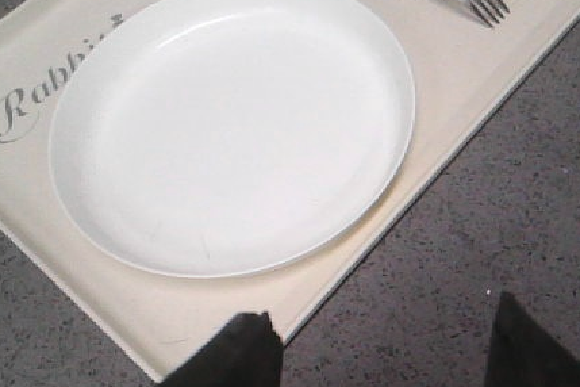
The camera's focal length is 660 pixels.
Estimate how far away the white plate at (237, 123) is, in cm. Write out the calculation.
Real size ≈ 18.3 cm
Opposite edges: (67, 211), (399, 44)
Size in pixels = sqrt((399 - 67)^2 + (211 - 44)^2) = 372 px
Depth = focal length * real size / size in pixels = 660 * 18.3 / 372 = 32.5 cm
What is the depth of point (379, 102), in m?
0.35
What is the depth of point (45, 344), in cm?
30.2
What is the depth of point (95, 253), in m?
0.32
